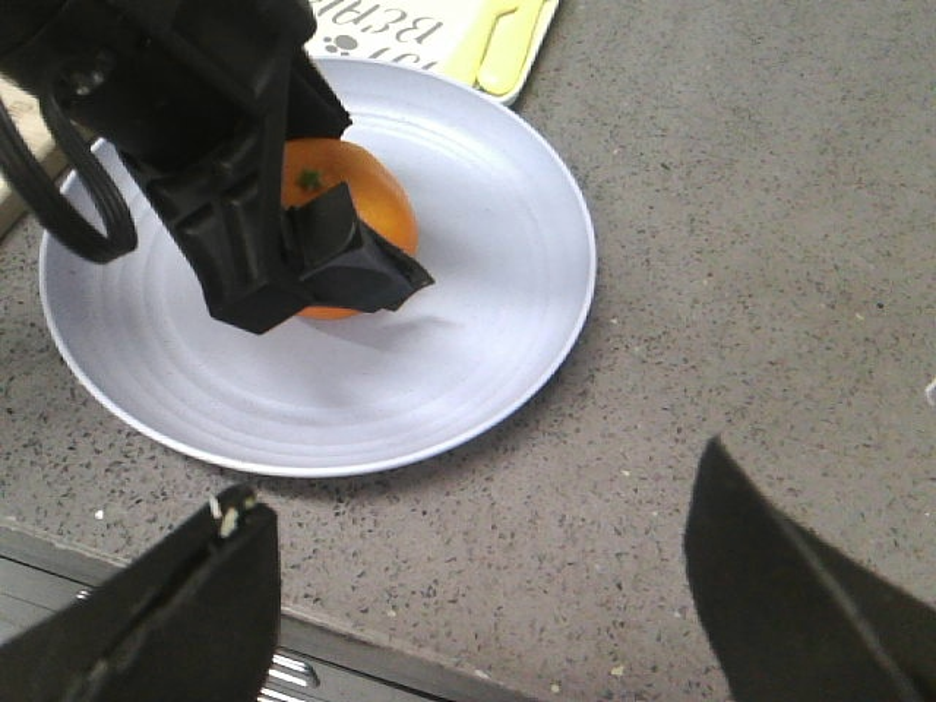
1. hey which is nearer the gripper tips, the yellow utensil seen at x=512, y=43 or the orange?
The answer is the orange.
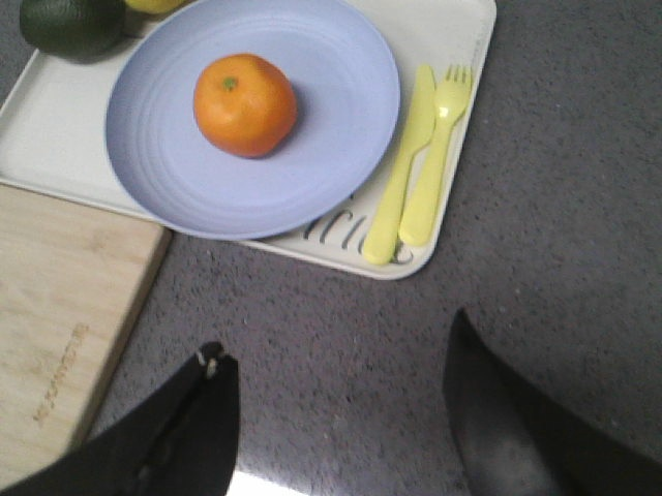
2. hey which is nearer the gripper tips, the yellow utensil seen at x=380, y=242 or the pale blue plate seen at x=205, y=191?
The answer is the yellow utensil.
